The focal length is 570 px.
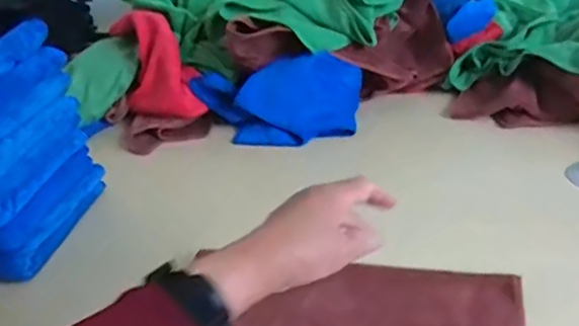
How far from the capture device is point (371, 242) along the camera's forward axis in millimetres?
427

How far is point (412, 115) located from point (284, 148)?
20.9cm

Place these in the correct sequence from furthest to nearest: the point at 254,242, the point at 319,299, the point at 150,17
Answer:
the point at 150,17
the point at 319,299
the point at 254,242

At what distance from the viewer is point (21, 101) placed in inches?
24.60

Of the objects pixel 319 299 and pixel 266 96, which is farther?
pixel 266 96

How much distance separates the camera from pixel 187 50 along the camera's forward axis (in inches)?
39.68

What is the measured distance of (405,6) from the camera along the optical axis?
3.303ft

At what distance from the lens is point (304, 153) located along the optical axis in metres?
0.85

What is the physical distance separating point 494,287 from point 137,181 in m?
0.52

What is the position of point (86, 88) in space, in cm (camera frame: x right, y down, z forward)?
(-34.5, -12.7, 97.4)

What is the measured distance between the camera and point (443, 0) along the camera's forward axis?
1.00 metres

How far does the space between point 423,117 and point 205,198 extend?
35.6 cm

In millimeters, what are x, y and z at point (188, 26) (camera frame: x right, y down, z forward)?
(-182, -246, 1033)

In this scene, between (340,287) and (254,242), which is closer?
(254,242)

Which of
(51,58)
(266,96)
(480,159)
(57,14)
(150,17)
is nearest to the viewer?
(51,58)

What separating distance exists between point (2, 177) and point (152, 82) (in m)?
0.40

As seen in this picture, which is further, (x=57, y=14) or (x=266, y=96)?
(x=57, y=14)

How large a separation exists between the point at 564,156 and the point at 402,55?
324 mm

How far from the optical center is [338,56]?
0.90 m

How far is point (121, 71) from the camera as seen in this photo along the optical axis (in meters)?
1.01

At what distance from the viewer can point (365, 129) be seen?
34.28 inches

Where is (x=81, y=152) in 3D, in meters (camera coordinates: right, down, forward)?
(-0.263, -0.013, 0.724)

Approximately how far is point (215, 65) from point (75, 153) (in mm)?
323
